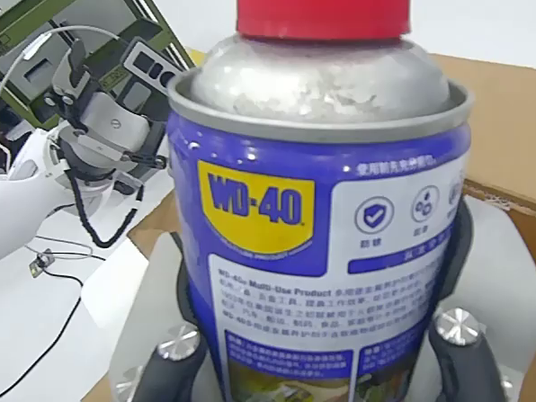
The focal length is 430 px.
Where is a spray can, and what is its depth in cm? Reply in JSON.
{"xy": [318, 137], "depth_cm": 6.7}
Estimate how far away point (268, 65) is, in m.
0.070
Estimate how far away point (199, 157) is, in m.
0.073
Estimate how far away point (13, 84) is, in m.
1.615
